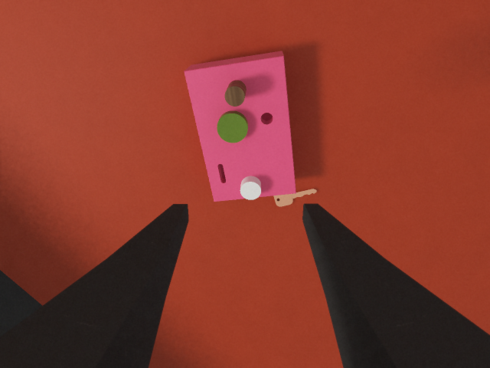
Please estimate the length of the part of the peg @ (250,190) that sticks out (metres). 0.013
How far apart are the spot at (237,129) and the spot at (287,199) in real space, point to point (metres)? 0.121
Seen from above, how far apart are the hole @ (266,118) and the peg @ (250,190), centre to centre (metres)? 0.074
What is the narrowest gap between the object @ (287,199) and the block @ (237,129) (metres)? 0.013
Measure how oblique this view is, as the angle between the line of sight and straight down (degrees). 29
